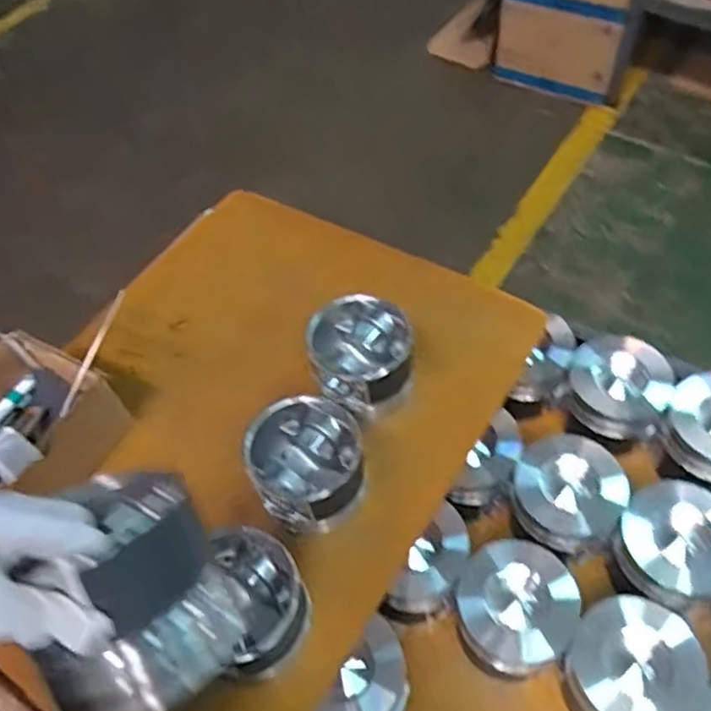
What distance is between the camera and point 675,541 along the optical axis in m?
0.689

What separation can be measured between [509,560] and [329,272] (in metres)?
0.507

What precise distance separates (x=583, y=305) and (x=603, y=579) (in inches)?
45.27

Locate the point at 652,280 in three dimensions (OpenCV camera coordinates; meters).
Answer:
(0.792, -0.201, 1.805)

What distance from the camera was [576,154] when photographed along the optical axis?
204.6cm

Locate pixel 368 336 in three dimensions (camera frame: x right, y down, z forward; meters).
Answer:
(0.014, -0.022, 0.768)

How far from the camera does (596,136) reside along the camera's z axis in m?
2.091

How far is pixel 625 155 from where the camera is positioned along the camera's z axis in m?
2.036

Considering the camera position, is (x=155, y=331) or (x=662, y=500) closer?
(x=662, y=500)

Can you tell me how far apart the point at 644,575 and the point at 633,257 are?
1329 millimetres

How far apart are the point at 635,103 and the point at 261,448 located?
6.534 feet

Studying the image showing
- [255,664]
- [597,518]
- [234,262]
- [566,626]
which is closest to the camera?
[255,664]

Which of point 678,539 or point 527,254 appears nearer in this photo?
point 678,539

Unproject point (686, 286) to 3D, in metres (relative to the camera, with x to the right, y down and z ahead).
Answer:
(0.869, -0.182, 1.771)

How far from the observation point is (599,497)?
28.90 inches

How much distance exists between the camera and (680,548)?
2.261ft

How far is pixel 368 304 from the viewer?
0.745 metres

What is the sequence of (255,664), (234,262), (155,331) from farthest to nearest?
(234,262) → (155,331) → (255,664)

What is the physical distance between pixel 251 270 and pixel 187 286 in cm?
9.4

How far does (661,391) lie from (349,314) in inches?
14.30

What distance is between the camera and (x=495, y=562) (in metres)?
0.667

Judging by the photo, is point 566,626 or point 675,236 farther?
point 675,236

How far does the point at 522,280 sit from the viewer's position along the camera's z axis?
1806 mm
